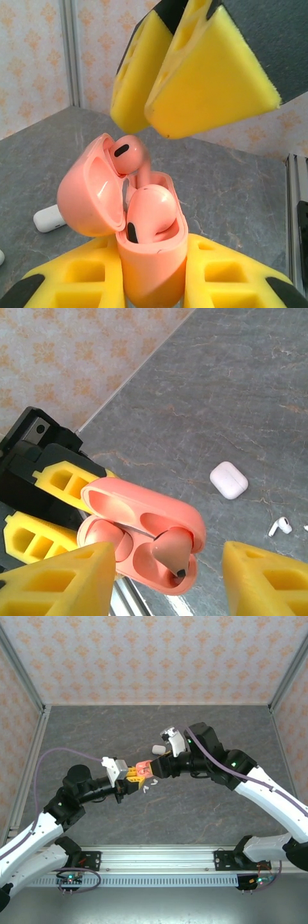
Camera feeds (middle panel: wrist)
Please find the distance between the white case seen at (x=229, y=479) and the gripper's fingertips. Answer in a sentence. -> It's 321 millimetres.
